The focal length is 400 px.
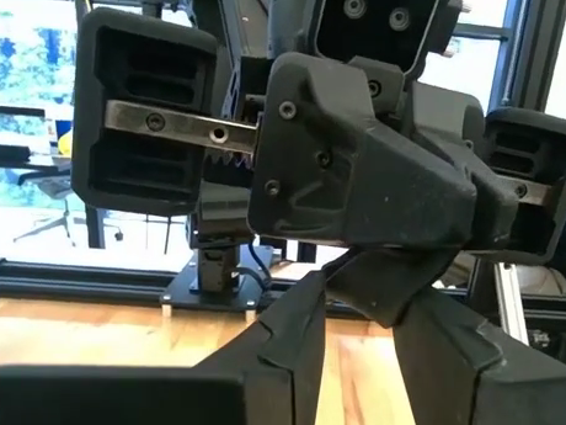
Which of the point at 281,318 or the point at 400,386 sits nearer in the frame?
the point at 281,318

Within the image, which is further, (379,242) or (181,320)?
(181,320)

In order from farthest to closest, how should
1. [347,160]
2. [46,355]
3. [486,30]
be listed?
[486,30]
[46,355]
[347,160]

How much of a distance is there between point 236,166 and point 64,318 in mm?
462

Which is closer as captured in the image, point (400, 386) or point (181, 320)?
point (400, 386)

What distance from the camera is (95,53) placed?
0.126 metres

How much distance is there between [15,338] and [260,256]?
0.318 metres

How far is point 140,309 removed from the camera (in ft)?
1.751

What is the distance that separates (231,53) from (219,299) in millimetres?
314

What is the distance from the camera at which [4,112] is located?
3117 mm

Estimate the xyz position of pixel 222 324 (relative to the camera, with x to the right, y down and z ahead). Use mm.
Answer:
(-75, 141, 507)

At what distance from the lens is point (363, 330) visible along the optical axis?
0.503 m

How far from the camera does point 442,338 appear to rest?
68 mm

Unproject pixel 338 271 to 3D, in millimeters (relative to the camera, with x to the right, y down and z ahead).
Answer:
(15, 16, 107)

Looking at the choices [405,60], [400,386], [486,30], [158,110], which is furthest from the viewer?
[486,30]

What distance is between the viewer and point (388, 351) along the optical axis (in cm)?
46.1

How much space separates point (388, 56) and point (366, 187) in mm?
89

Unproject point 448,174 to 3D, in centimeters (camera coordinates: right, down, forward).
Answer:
(3.2, -0.7, 7.5)

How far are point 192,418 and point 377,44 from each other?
156 mm

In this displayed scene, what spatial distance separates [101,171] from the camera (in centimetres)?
14.3

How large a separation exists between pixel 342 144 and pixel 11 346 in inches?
19.24

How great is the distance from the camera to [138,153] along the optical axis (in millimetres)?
145

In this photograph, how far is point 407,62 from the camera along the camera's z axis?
0.529ft
